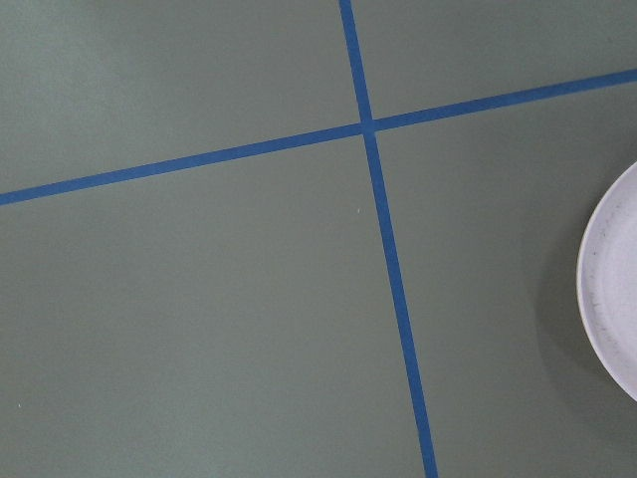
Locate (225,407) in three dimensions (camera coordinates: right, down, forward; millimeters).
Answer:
(-79, 141, 392)

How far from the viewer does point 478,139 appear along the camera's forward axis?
0.38 m

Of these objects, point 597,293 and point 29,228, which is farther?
point 29,228

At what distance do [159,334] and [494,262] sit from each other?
287mm

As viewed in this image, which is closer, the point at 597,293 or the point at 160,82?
the point at 597,293

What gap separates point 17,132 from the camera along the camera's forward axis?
16.13 inches

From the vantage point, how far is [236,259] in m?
0.39

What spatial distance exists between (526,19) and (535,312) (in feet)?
0.79

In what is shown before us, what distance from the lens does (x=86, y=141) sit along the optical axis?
1.328 feet

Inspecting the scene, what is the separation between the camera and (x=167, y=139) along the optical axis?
1.310ft

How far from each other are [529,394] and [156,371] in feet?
1.02

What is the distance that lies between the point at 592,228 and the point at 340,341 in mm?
214

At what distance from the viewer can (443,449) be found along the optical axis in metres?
0.38

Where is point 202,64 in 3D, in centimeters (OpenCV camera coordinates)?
(-10.0, -15.2, 39.8)

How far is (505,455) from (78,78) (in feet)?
1.58

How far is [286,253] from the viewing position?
15.36 inches

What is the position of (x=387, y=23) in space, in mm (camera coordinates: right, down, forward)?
(57, -182, 386)

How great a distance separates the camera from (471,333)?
1.241ft

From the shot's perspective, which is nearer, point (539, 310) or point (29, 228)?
point (539, 310)

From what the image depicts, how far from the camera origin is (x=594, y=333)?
0.35 meters

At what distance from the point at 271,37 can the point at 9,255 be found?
29.9 centimetres
